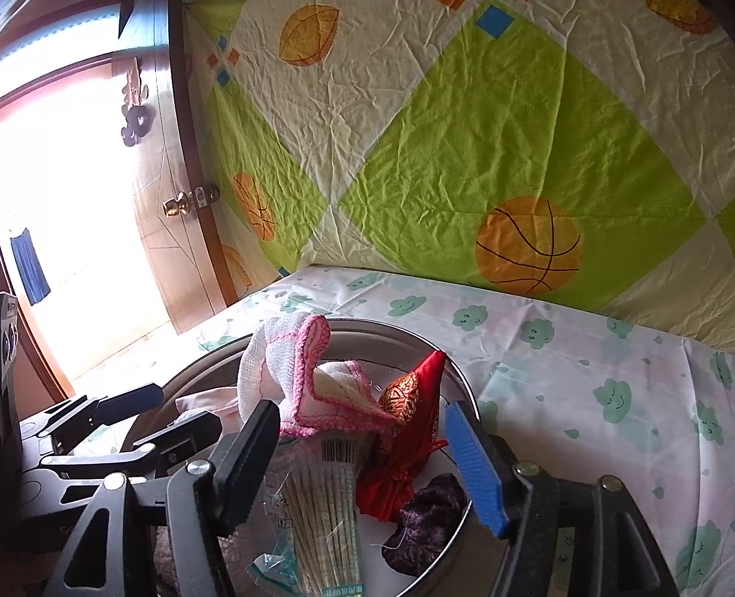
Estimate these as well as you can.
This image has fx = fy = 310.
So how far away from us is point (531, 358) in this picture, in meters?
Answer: Approximately 0.293 meters
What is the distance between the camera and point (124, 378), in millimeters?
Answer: Approximately 361 millimeters
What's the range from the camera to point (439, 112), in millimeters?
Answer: Approximately 332 millimeters
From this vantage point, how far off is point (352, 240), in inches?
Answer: Approximately 20.9 inches
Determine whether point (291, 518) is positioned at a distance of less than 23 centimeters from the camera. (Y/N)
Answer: Y
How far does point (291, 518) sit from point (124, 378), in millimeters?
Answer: Approximately 405 millimeters
